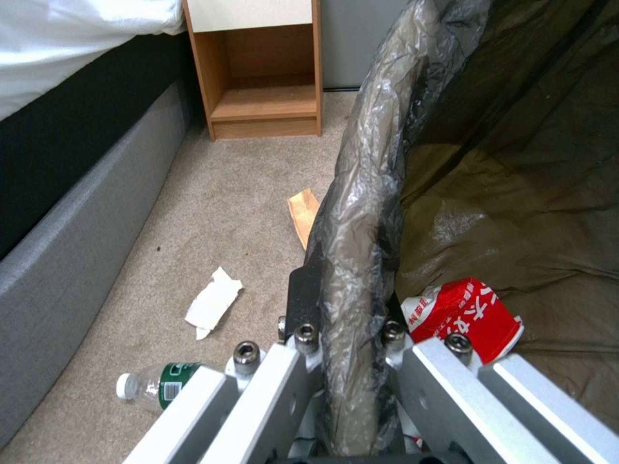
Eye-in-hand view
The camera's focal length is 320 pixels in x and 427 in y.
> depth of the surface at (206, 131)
Around 1035 mm
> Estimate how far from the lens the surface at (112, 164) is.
Around 648 mm
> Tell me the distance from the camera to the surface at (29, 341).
Around 483 mm
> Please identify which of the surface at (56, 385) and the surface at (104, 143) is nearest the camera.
The surface at (56, 385)
